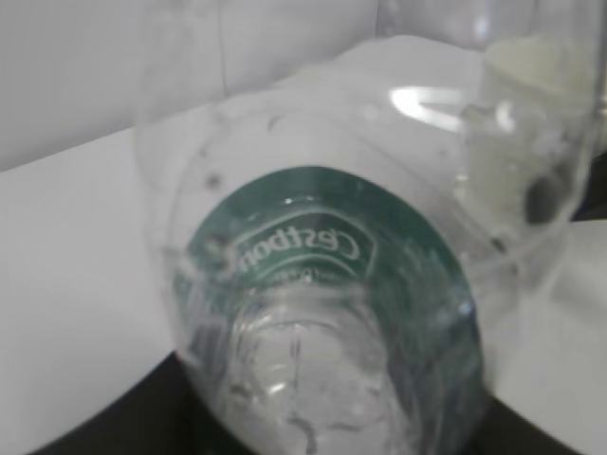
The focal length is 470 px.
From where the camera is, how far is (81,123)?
42.0cm

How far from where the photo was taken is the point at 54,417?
202mm

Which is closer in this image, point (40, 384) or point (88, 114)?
point (40, 384)

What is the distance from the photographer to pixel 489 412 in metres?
0.077

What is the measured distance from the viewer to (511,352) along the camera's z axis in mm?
240

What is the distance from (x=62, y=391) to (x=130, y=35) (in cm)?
32.0

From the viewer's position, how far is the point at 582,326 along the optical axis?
256 mm

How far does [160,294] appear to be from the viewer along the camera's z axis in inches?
10.45

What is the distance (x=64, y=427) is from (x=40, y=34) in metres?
0.301

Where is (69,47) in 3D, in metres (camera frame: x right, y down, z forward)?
(-0.191, -0.135, 0.386)

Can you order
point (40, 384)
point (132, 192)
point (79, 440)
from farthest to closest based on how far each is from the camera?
point (132, 192) > point (40, 384) > point (79, 440)

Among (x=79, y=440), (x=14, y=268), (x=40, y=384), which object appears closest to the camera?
(x=79, y=440)

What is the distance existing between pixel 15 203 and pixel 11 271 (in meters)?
0.080

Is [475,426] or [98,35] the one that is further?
[98,35]

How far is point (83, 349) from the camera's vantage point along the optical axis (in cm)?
23.3

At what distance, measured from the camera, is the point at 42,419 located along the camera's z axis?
20.1 cm

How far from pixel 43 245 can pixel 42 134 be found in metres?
0.142

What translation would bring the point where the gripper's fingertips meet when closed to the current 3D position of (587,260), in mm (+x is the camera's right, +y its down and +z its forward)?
(181, -1, 183)

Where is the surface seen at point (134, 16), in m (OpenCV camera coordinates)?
(-0.150, -0.173, 0.417)

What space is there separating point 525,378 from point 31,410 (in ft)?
0.741

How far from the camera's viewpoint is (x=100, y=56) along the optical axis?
0.408 meters

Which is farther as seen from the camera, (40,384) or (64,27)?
(64,27)

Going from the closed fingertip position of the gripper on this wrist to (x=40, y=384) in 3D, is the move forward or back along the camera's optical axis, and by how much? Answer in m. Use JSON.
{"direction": "forward", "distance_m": 0.095}

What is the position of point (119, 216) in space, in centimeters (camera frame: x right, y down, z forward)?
(-12.9, 0.3, 32.7)

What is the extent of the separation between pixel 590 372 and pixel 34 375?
266mm

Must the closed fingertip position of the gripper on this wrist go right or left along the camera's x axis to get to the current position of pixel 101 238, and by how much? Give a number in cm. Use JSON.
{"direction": "left", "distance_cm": 13.4}

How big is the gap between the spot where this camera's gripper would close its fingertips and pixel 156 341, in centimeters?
14.4
